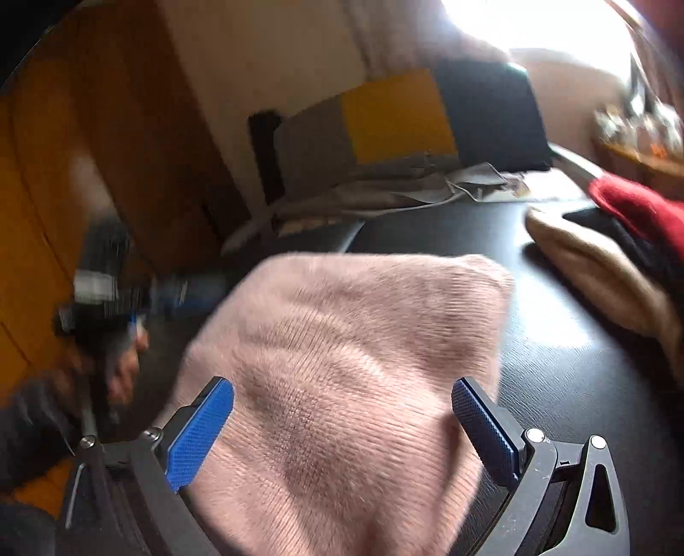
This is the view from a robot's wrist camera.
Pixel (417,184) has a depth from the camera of 69.7 cm.
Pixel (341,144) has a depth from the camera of 86.0 cm.
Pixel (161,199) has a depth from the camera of 99.0 cm.
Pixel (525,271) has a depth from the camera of 23.5 cm.
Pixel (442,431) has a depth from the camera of 10.9 cm.
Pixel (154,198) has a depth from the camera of 95.8 cm.
